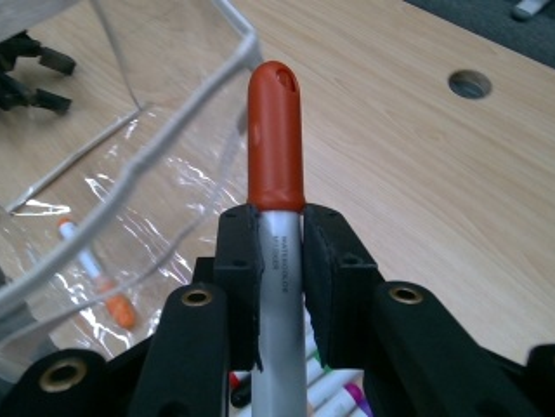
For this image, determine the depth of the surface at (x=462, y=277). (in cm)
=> Approximately 35.2 centimeters.
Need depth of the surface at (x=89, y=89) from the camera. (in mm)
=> That's 460 millimeters.
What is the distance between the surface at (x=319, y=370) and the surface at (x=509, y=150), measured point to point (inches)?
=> Somewhere around 12.2 inches.
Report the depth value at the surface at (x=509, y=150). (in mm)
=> Somewhere near 421 millimeters.
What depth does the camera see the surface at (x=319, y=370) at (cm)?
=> Its depth is about 29.8 centimeters.
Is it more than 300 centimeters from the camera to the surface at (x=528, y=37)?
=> No.
